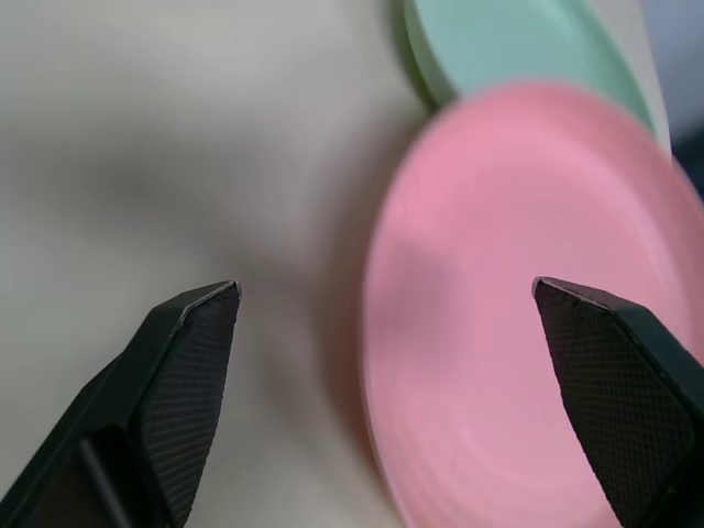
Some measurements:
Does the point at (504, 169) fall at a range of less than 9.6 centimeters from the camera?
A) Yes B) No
B
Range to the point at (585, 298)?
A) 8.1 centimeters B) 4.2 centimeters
A
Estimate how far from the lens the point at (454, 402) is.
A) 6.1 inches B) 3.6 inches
A
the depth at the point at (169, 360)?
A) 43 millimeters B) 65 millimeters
B
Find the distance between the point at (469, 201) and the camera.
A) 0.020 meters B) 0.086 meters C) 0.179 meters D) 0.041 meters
C
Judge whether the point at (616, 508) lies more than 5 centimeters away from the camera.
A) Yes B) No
A
